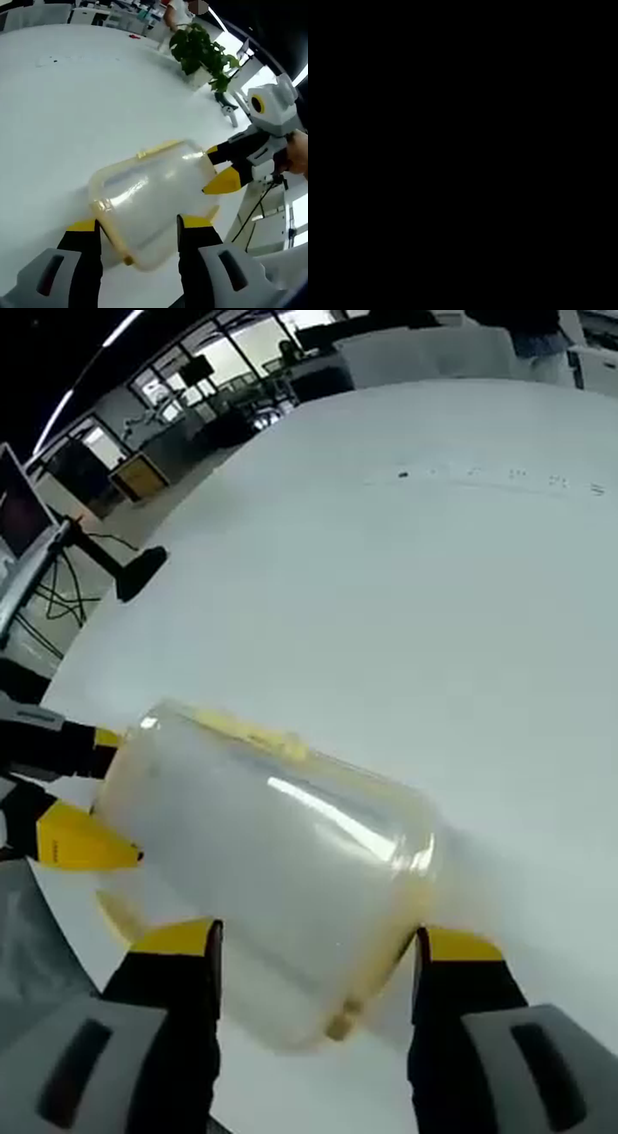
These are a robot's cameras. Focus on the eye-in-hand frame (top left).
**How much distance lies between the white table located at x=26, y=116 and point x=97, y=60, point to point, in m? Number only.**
0.277

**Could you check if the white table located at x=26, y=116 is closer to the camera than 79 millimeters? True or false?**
false

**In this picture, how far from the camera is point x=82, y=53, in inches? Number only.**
11.5

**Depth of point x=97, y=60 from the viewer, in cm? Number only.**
30.6

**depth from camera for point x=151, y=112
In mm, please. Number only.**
304

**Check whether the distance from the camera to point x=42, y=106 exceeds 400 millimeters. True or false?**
false

